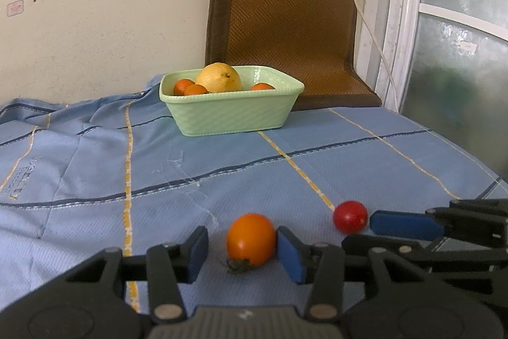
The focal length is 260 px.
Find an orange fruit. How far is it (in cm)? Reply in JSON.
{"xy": [251, 235], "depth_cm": 13.9}
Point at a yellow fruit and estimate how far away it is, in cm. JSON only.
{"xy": [218, 76], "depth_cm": 32.6}
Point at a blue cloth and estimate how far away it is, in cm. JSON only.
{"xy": [48, 167], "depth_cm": 22.4}
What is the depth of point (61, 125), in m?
0.313
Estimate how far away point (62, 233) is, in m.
0.154
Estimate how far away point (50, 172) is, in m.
0.218
